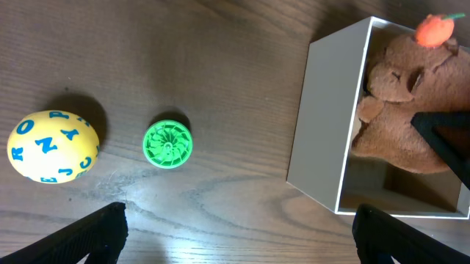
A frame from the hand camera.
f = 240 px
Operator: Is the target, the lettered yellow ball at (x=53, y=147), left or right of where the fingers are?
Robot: left
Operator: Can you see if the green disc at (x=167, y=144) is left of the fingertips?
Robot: yes
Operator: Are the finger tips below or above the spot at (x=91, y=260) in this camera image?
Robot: above
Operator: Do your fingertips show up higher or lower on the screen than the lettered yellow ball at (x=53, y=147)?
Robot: lower
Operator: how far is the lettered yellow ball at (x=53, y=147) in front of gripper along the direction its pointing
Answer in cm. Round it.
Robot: around 9 cm
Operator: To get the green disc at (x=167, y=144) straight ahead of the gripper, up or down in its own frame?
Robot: down
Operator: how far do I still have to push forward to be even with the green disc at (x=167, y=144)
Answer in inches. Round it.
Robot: around 6 in
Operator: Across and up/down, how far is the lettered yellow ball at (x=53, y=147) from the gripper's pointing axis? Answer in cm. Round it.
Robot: 15 cm to the left, 2 cm down
